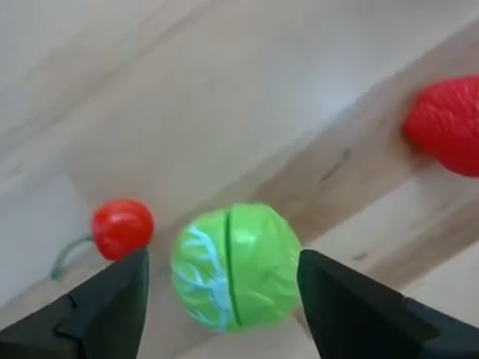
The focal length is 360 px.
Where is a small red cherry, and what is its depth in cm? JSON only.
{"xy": [121, 228], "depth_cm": 14.5}
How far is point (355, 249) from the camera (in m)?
0.168
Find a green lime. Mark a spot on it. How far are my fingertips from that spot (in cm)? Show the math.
Where the fingertips would meet: at (231, 269), depth ≈ 11.0 cm
Green lime: at (236, 267), depth ≈ 13.0 cm
Ahead = object depth − fingertip depth = 13.0 − 11.0 = 2.0 cm
Right of the fingertips ≈ 0.4 cm
Down from the fingertips ≈ 0.3 cm
Distance = √(ahead² + right² + down²) = √(2.0² + 0.4² + 0.3²) = 2.1 cm
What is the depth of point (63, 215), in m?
0.161
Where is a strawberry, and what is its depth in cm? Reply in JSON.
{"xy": [476, 121], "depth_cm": 12.9}
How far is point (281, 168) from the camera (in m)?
0.161
